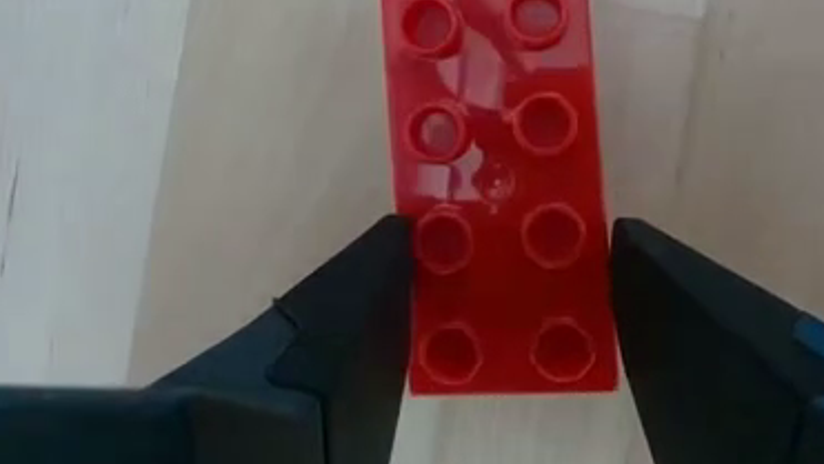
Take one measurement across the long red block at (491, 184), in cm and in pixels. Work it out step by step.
True size ≈ 2.7 cm
Opposite edges: (396, 192), (600, 176)
Size in pixels = √((600 - 396)² + (192 - 176)²) = 205 px
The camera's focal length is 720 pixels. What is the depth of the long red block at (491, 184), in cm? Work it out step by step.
Depth = focal length × true size / size in pixels = 720 × 2.7 / 205 = 9.5 cm
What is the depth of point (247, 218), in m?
0.111
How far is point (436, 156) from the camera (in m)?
0.095
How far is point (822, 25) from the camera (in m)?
0.099
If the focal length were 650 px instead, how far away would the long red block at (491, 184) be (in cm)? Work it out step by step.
Depth = focal length × true size / size in pixels = 650 × 2.7 / 205 = 8.6 cm
